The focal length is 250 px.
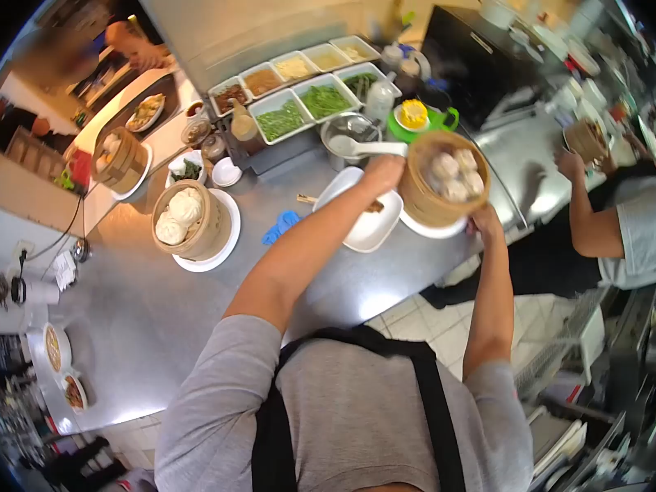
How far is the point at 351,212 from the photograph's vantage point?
360 millimetres

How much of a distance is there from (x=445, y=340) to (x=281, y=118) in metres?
1.256

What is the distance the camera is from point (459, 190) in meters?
0.377

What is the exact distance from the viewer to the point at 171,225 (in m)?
0.395

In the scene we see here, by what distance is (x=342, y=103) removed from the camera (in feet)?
1.718

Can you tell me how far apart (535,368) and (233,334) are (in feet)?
6.146

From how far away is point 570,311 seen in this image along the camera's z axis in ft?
3.897

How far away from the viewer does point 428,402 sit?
0.198 metres

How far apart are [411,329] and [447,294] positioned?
27.2 centimetres

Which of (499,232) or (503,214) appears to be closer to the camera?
(499,232)

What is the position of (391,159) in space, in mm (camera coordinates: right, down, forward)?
(106, -146, 397)

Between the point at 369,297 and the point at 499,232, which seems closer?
the point at 499,232

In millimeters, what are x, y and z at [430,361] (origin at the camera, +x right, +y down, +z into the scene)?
(119, 133, 252)

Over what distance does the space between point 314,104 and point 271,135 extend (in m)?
0.124

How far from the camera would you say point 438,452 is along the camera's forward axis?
0.147 metres

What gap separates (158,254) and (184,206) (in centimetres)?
21.8

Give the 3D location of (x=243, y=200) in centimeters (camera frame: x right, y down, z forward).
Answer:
(-18.9, -10.2, 53.5)

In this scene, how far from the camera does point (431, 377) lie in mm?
230

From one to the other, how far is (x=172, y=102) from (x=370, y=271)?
91.9cm

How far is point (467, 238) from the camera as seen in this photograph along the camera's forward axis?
498 millimetres
